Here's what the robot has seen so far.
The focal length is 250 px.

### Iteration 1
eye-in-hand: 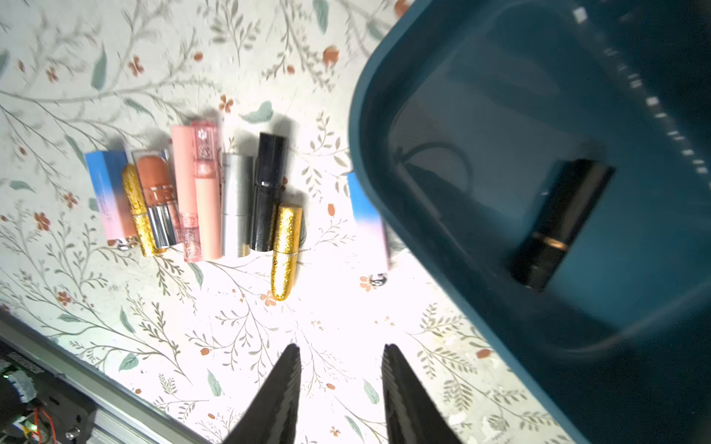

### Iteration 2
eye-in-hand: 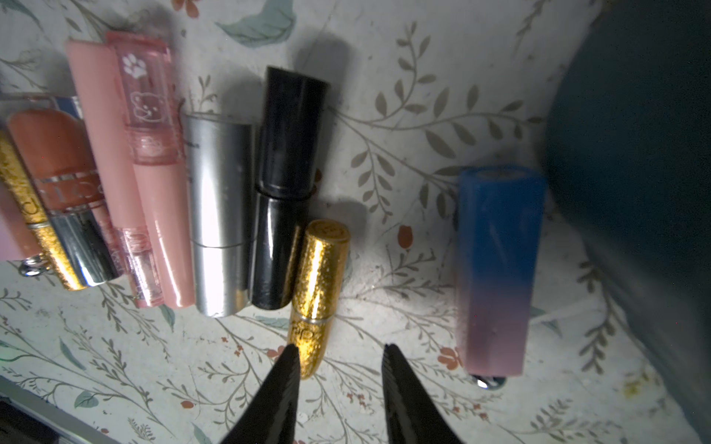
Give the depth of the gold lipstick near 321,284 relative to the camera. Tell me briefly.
Roughly 3.7 inches from the viewpoint.
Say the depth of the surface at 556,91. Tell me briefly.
Looks like 3.0 inches.
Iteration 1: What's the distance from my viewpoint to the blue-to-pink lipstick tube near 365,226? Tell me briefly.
6.8 inches, roughly.
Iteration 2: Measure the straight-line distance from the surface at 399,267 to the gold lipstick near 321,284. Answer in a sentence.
The distance is about 1.3 inches.
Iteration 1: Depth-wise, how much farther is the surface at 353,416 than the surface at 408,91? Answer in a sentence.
I'd say 2.5 inches.
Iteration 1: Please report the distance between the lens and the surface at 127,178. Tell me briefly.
Somewhere near 8.0 inches.
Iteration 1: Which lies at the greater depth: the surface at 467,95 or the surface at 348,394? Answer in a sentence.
The surface at 348,394 sits farther back.
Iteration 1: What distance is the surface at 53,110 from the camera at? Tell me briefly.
Approximately 8.8 inches.
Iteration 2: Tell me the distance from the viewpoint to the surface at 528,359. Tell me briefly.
4.3 inches, roughly.
